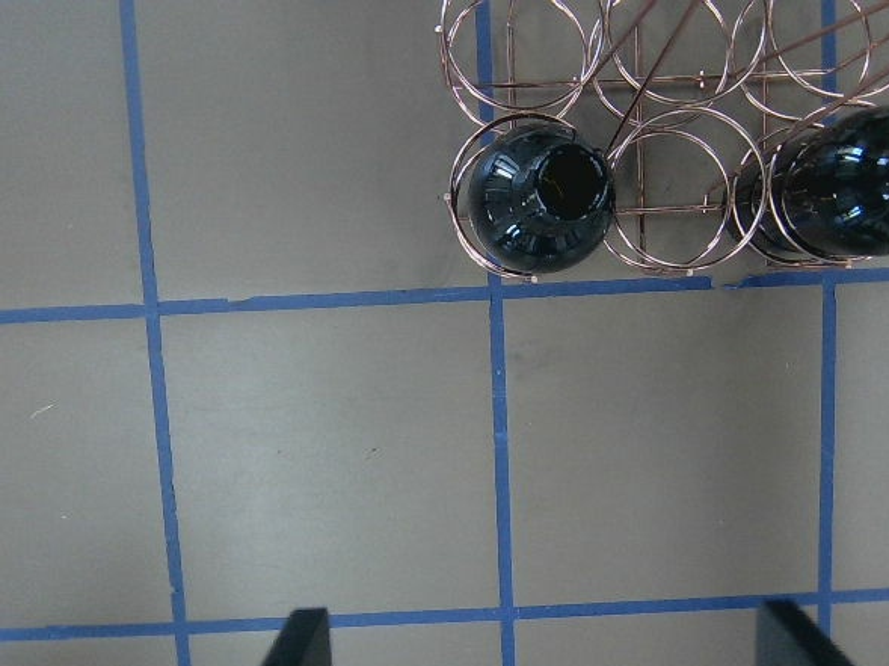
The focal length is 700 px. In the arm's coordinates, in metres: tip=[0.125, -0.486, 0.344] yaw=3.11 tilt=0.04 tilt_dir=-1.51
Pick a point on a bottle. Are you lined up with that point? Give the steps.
Bottle: pixel (541, 188)
Spot straight below the gripper: (506, 416)
Error right in the picture: about 0.007 m
Error up in the picture: about 0.113 m
Picture right, in the arm's axes = (cos(yaw), sin(yaw)) = (cos(3.11), sin(3.11)) = (-1.000, 0.032)
Picture up, in the arm's axes = (-sin(yaw), cos(yaw)) = (-0.032, -1.000)
Move = error right * picture right + error up * picture up = 0.007 * (-1.000, 0.032) + 0.113 * (-0.032, -1.000) = (-0.011, -0.113) m
Goal = tip + move = (0.125, -0.486) + (-0.011, -0.113) = (0.114, -0.599) m
Distance to move = sqrt((-0.011)^2 + (-0.113)^2) = 0.114 m
Lined up (within 0.02 m)? 0.114 >= 0.02, so no
